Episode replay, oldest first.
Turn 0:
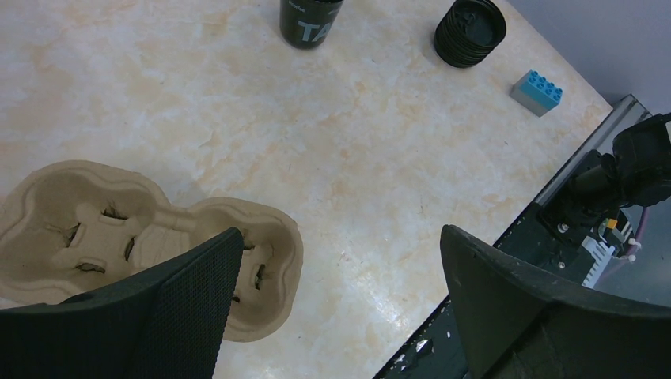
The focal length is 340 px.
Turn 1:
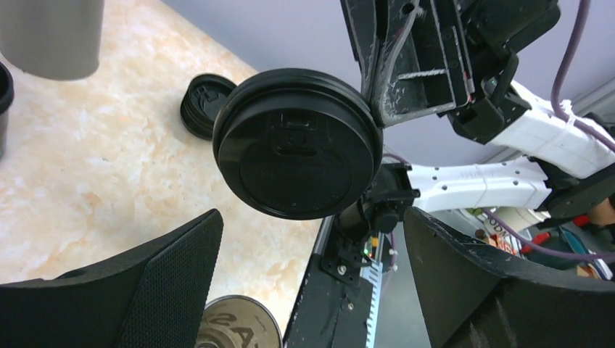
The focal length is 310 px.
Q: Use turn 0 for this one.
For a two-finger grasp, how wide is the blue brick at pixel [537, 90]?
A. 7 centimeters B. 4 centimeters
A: A
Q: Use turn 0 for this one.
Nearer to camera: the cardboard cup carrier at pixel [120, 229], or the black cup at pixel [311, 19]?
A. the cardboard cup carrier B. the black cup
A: A
